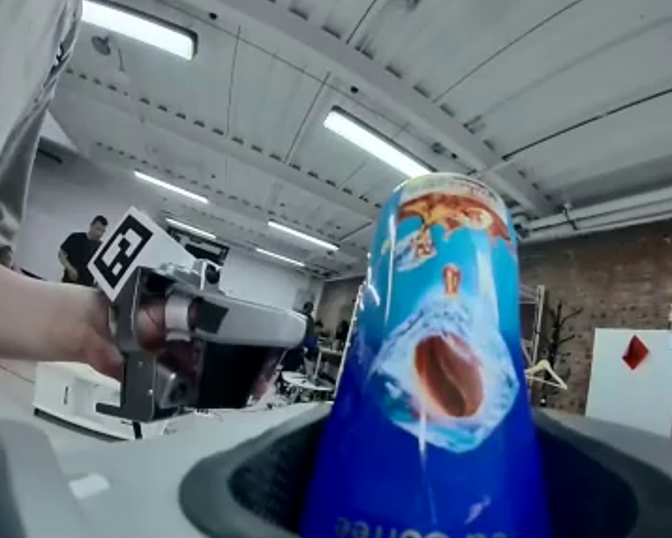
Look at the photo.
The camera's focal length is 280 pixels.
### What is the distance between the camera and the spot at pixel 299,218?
527.9 centimetres.

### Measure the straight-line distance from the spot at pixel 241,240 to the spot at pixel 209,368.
642.8 centimetres.

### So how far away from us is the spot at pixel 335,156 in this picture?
299.1 centimetres.

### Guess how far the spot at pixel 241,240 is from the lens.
632.2 centimetres.

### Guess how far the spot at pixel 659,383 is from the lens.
78.0 centimetres.

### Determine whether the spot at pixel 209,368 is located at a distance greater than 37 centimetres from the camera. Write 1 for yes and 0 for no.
0

